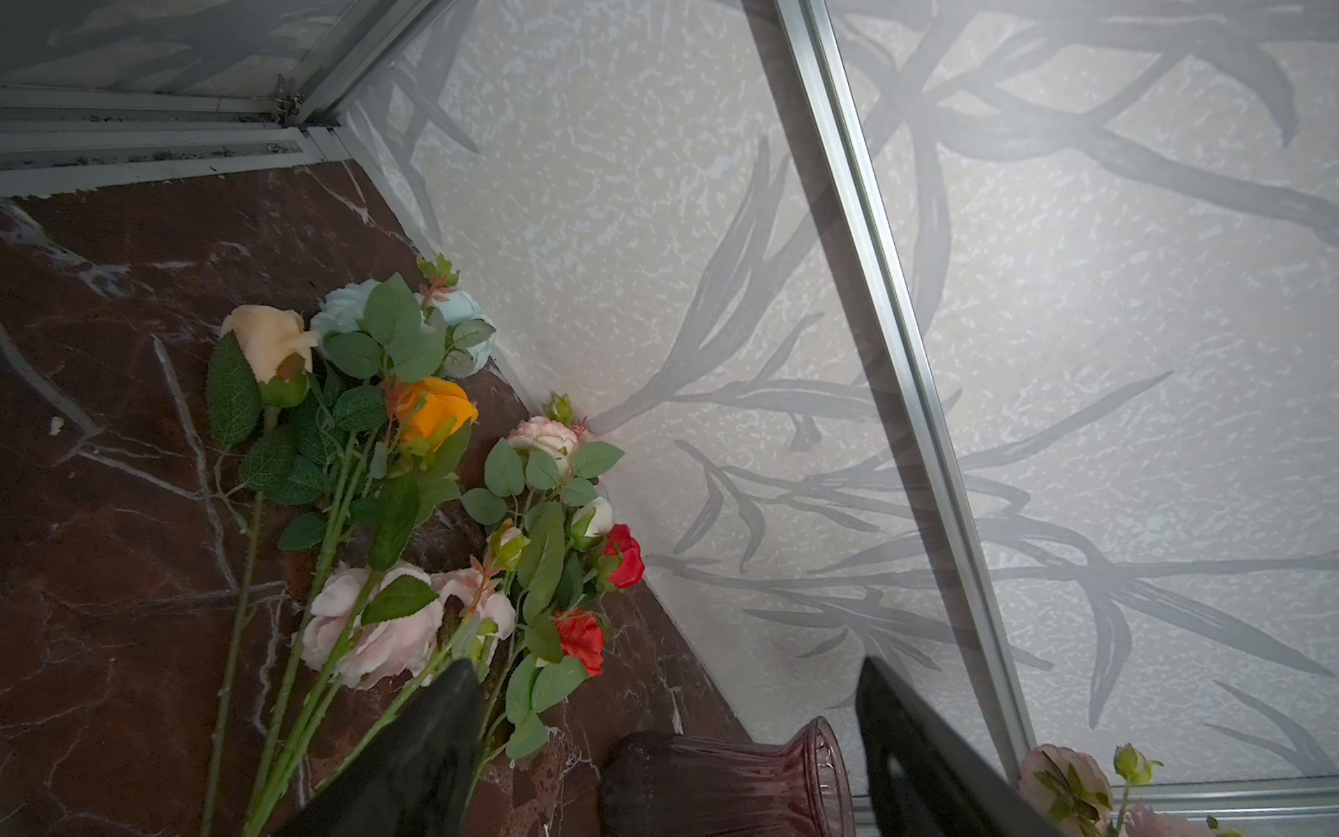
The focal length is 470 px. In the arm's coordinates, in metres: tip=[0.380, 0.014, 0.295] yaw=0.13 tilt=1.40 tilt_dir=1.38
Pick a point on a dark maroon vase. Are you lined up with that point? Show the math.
Dark maroon vase: pixel (681, 786)
Spot straight below the gripper: (63, 796)
Gap right in the image ≈ 0.369 m
Gap up in the image ≈ 0.030 m
Image right, in the arm's axes = (cos(yaw), sin(yaw)) = (cos(0.13), sin(0.13)) = (0.992, 0.130)
Image up, in the arm's axes = (-sin(yaw), cos(yaw)) = (-0.130, 0.992)
Move = gap right * image right + gap up * image up = 0.369 * (0.992, 0.130) + 0.030 * (-0.130, 0.992) = (0.362, 0.078) m
New position = tip + move = (0.380, 0.014) + (0.362, 0.078) = (0.742, 0.092) m
Distance to move = sqrt(0.362^2 + 0.078^2) = 0.370 m
Lined up (within 0.02 m)? 0.370 >= 0.02, so no
